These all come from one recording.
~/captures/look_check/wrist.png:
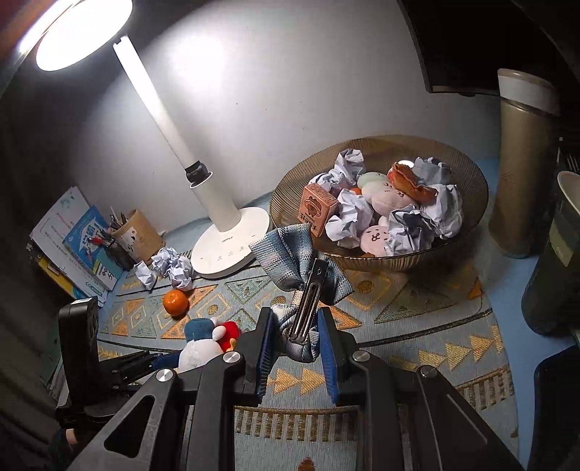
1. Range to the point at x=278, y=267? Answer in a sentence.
Its depth is about 0.127 metres.
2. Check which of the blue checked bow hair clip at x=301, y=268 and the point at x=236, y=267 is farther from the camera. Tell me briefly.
Probably the point at x=236, y=267.
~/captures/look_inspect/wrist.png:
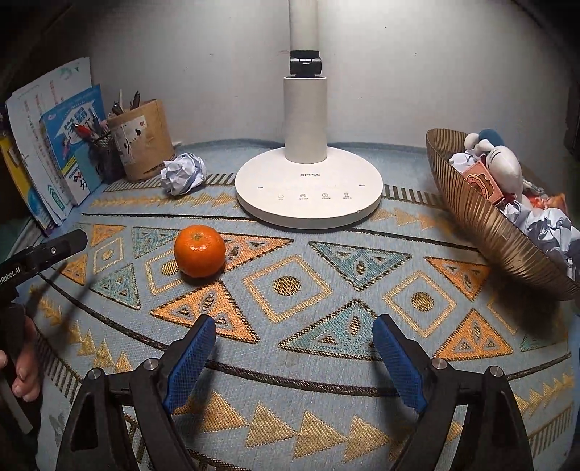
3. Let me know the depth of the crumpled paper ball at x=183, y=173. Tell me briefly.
Roughly 0.218 metres.
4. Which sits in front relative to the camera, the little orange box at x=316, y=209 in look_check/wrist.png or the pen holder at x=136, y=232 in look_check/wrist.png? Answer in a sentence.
I'd say the little orange box.
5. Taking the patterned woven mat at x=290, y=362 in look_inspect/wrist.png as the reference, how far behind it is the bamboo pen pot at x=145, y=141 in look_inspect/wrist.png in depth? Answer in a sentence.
I'd say 0.124 metres.
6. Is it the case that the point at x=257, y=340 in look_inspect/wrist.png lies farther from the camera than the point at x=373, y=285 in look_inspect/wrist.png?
no
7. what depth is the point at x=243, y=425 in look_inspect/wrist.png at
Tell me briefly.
0.095 metres, roughly.
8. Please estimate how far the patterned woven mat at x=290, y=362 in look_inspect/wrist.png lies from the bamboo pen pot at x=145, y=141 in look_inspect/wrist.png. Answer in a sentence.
My estimate is 0.341 metres.
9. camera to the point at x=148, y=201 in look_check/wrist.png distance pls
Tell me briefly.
Roughly 0.444 metres.
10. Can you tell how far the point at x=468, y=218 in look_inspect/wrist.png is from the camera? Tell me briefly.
0.133 metres from the camera.
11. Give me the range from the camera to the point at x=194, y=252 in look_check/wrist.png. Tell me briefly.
Maybe 0.381 metres.
